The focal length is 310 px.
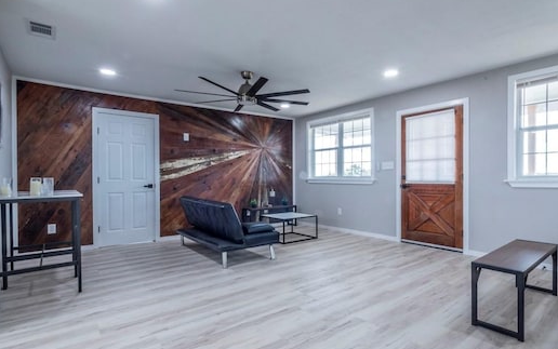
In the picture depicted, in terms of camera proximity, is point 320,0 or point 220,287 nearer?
point 320,0

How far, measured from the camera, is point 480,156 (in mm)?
4056

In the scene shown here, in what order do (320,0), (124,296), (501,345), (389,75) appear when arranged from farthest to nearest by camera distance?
(389,75)
(124,296)
(320,0)
(501,345)

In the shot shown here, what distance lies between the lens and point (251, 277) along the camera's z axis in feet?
11.3

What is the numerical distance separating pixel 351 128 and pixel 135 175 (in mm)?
4016

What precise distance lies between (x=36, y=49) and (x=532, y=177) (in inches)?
231

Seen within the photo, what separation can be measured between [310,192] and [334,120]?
66.7 inches

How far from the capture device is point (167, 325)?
7.79 ft

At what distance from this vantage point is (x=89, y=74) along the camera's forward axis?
442cm

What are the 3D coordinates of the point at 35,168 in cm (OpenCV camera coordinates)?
(-343, -8, 469)

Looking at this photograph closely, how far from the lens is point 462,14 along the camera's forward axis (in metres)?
2.63

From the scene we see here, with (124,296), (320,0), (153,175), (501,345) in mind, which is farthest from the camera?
(153,175)

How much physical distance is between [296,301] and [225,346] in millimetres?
847

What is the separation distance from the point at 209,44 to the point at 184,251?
2938mm

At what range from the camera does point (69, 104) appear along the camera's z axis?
4959 millimetres

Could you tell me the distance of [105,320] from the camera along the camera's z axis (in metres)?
2.51

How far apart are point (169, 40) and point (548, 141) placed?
444cm

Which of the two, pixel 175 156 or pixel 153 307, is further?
pixel 175 156

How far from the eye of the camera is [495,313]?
236cm

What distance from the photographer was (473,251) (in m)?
4.11

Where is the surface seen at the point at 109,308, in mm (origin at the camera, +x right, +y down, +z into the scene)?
(-1427, 1142, 2733)

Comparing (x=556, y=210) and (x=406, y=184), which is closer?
(x=556, y=210)

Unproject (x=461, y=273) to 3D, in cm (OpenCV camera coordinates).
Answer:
(205, 112, 332)
